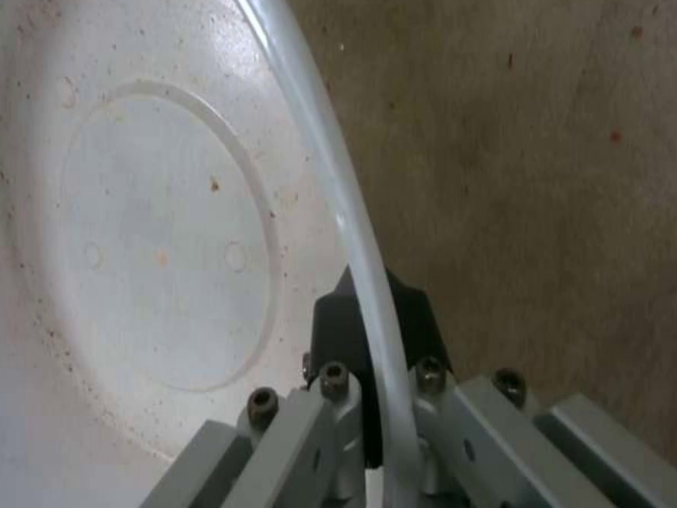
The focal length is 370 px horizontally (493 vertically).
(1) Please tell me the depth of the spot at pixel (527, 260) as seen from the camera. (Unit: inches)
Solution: 26.8 inches
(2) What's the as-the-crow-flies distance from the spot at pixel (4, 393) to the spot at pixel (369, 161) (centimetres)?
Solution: 61.2 centimetres
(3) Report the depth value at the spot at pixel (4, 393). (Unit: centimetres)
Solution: 18.5 centimetres
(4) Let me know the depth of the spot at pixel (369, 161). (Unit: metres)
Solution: 0.719 metres
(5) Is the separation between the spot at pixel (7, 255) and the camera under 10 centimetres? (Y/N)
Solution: N
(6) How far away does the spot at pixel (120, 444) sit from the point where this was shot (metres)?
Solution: 0.201 metres
